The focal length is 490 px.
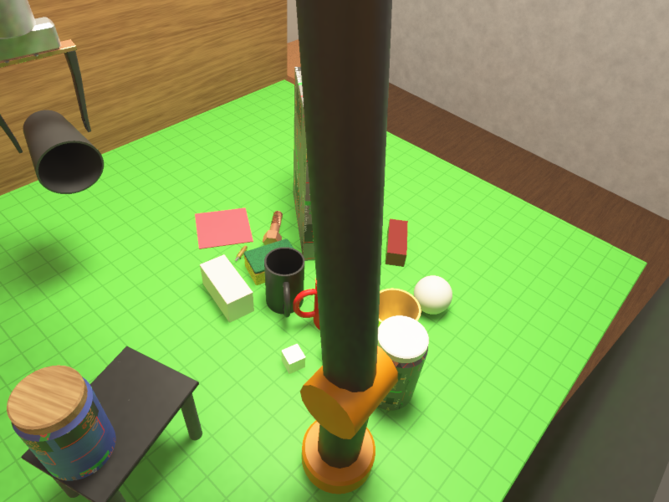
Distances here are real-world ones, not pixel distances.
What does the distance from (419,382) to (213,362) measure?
32.3cm

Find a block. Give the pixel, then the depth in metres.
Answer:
(396, 243), 0.945 metres

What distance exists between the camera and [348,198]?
1.146 ft

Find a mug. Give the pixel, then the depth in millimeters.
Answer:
(283, 283), 786 millimeters

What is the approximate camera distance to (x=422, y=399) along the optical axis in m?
0.748

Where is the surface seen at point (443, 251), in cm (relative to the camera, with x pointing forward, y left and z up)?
(98.4, -21.8, -0.1)

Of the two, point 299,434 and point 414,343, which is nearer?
point 414,343

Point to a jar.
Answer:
[405,356]

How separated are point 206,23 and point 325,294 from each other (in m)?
0.989

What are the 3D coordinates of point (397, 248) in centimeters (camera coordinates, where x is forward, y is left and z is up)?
(93.5, -12.0, 0.6)

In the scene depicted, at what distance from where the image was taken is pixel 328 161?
334mm

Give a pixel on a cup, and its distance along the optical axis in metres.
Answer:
[63, 160], 0.757 metres

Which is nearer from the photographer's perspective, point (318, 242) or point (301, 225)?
point (318, 242)

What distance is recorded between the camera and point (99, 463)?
516 mm

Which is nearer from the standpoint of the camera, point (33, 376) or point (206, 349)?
point (33, 376)

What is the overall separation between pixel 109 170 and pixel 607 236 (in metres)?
2.358

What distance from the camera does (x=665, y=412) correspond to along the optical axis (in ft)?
1.329

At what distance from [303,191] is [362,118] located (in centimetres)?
53.8

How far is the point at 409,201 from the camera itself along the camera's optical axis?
3.583 ft

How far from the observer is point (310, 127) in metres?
0.328

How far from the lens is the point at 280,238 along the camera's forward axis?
3.122 feet
